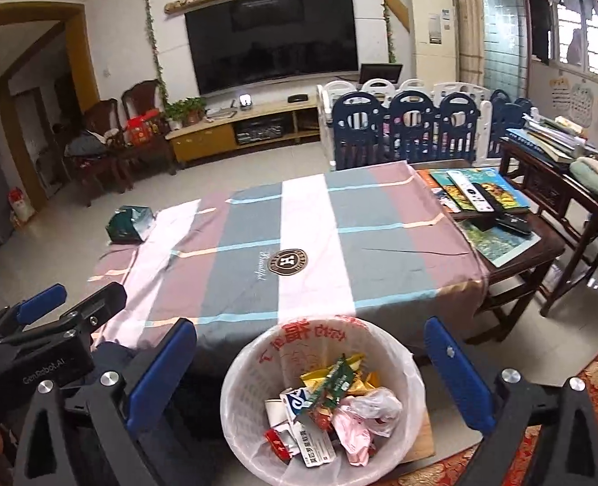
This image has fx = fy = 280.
**how much further back is point (342, 28) compared to point (409, 396)
Roughly is fine. Reply in plain English.**
Looks like 1.84 m.

**How far does the camera sit from point (303, 169)? Roughly is fine. Reply in plain English.**
Around 2.11 m.

**How far is point (317, 457) to point (342, 28)? Roughly is fine. Reply in plain English.**
Close to 3.12 m.

**What depth would a depth sensor at the camera report for point (495, 233)? Roughly is fine. Reply in plain English.**
Roughly 0.54 m.

**Which one is closer to the lens, point (227, 124) or point (317, 457), in this image? Reply in plain English.**
Point (317, 457) is closer.

**how far between point (409, 396) and point (495, 233)
Roughly is fine. Reply in plain English.**
About 0.46 m apart.

